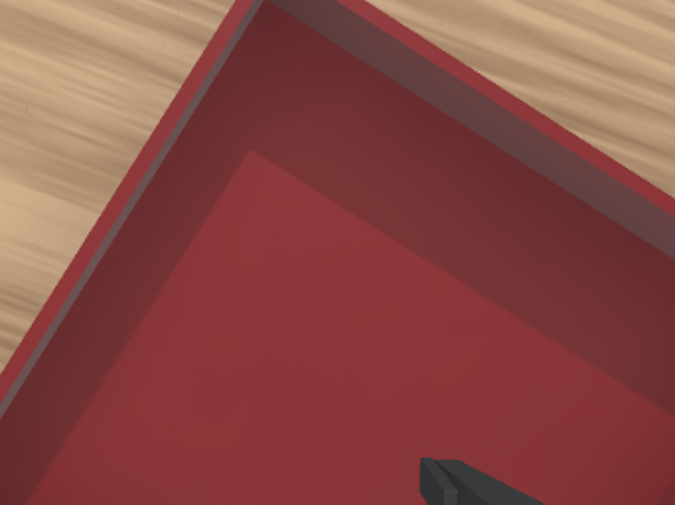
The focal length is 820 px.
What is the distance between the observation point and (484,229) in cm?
28.6

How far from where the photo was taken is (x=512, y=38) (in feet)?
0.929

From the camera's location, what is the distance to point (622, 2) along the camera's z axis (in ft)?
0.944

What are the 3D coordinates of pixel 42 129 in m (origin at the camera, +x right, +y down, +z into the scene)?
(-0.098, -0.041, 0.262)

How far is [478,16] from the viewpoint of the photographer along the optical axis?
0.281 m

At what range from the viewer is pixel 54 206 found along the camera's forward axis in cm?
26.5

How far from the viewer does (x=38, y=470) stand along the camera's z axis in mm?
272

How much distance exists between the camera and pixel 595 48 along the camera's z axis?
28.8 centimetres

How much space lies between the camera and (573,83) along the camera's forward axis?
0.945 feet

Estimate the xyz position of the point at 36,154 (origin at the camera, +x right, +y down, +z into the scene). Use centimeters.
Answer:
(-10.0, -3.2, 26.3)
